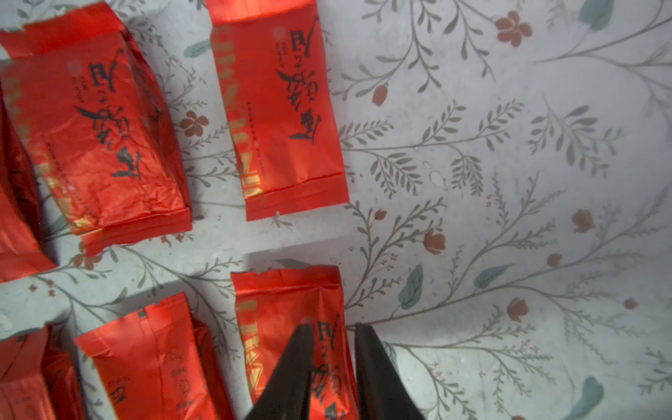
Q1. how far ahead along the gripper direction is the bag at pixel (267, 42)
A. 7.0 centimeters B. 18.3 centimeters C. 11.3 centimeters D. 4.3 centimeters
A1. A.

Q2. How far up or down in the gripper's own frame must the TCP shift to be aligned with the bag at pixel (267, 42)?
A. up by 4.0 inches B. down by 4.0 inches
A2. A.

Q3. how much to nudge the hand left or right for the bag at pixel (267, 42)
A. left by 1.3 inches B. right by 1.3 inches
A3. A.

